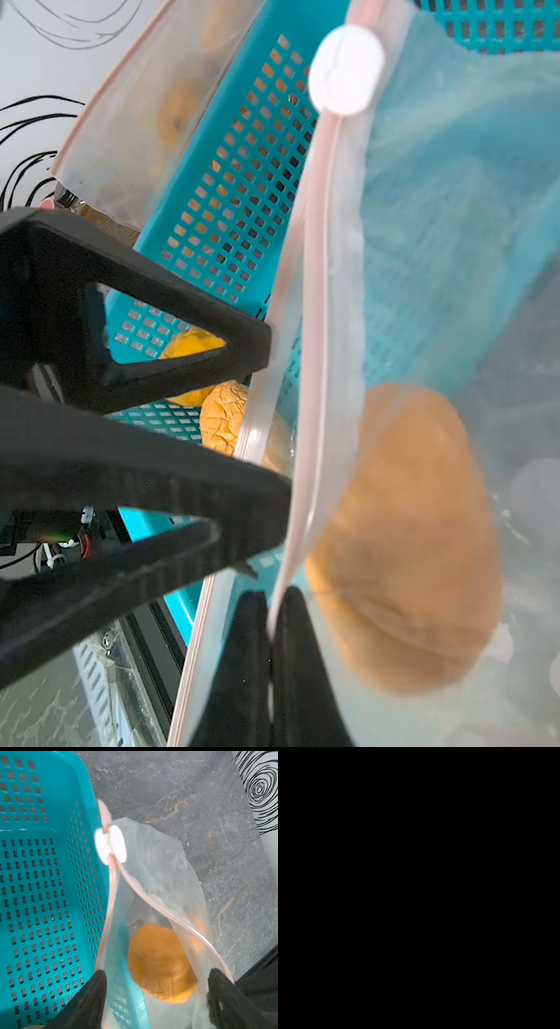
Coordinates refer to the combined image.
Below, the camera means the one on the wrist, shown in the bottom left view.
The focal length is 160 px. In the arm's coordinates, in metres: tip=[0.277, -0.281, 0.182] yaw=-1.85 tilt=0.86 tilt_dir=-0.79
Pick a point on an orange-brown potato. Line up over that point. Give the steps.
Orange-brown potato: at (159, 963)
Going straight down, the gripper lands at: (101, 952)
Gap right in the picture ~ 0.017 m
Gap up in the picture ~ 0.004 m
Picture right, in the arm's axes = (cos(yaw), sin(yaw)) = (cos(-1.85), sin(-1.85)) = (-0.276, -0.961)
Picture up, in the arm's axes = (-sin(yaw), cos(yaw)) = (0.961, -0.276)
Move = gap right * picture right + gap up * picture up = 0.017 * (-0.276, -0.961) + 0.004 * (0.961, -0.276) = (-0.001, -0.017) m
New position = tip + move = (0.277, -0.281) + (-0.001, -0.017) = (0.276, -0.298) m
Length of the move = sqrt((-0.001)**2 + (-0.017)**2) = 0.017 m
Lined up before moving (within 0.02 m)? 0.017 < 0.02, so yes
